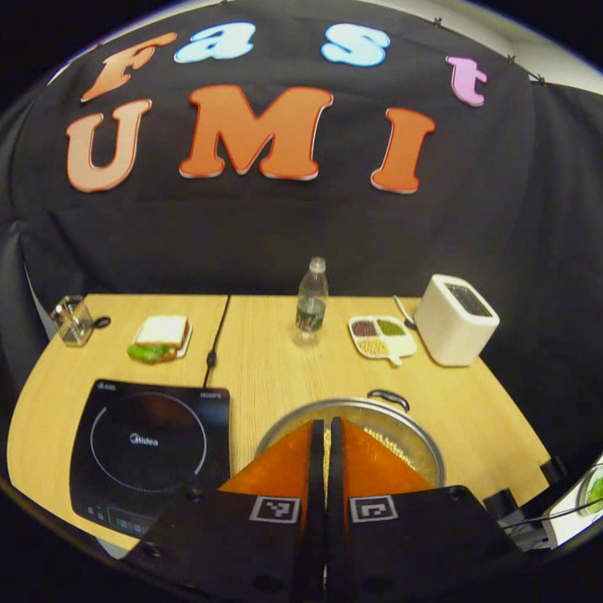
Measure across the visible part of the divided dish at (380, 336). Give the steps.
Actual span ≈ 16.2 cm
Opposite edges: (349, 329), (416, 347)
Apparent span = √((416 − 349)² + (347 − 329)²) = 69 px
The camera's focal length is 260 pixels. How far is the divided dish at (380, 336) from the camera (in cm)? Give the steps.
Distance = focal length × actual span / apparent span = 260 × 16.2 / 69 = 61.0 cm
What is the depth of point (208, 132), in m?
0.441
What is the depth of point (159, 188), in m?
0.487
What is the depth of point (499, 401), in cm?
45.4
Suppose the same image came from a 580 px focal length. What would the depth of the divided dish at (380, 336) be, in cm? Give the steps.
Distance = focal length × actual span / apparent span = 580 × 16.2 / 69 = 136.2 cm
